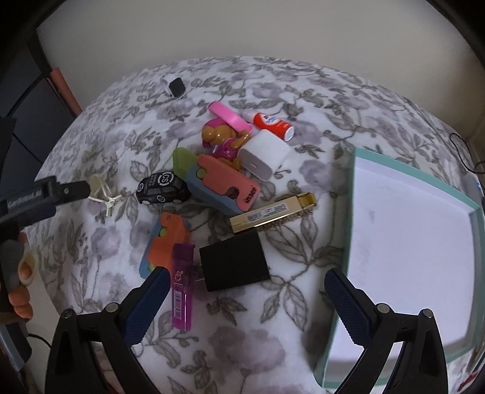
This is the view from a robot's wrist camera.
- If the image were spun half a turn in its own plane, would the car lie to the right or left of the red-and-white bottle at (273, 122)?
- Right.
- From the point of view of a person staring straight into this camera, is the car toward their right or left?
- Right.
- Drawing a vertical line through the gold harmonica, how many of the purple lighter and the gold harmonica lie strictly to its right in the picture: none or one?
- None.
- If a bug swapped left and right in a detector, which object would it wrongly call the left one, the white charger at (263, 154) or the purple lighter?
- The white charger.
